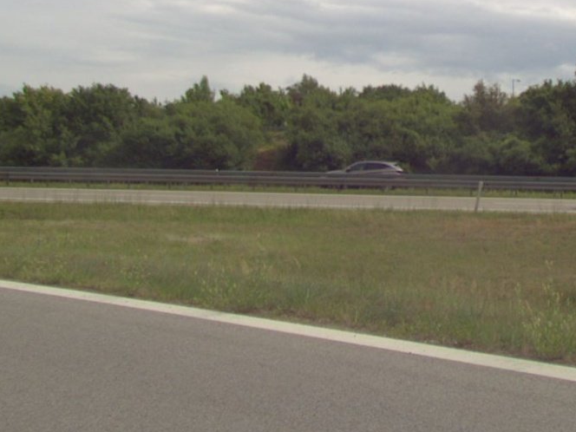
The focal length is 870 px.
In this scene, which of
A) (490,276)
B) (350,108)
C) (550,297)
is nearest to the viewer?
(550,297)

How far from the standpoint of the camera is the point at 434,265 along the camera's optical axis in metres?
18.7

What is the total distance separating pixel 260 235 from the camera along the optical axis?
22764 mm

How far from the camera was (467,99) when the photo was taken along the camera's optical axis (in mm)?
61353

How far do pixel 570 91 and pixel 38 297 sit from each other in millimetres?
54927

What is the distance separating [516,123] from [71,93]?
32.7m

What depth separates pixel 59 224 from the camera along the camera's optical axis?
25136 mm

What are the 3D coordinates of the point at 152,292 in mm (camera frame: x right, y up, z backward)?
(-1442, -797, -9566)

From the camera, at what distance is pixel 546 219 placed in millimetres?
25655

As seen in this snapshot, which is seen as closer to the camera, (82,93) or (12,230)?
(12,230)

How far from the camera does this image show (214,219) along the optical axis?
2619 centimetres

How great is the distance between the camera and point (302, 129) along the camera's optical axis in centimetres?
6284

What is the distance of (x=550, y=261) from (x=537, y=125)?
134 feet

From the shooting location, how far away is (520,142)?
58.3 meters

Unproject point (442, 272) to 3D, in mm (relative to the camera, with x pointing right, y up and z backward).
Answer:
(3199, -1128, -17739)

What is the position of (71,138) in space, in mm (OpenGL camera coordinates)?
(-15283, 5470, -62568)

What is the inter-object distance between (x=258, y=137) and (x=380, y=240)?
132 ft

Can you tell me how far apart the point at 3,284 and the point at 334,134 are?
50.5m

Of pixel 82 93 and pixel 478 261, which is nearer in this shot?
pixel 478 261

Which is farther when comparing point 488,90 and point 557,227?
point 488,90

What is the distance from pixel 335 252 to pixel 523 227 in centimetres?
784

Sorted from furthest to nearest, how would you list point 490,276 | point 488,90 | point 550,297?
1. point 488,90
2. point 490,276
3. point 550,297

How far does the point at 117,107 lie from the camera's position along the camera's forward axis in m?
64.9
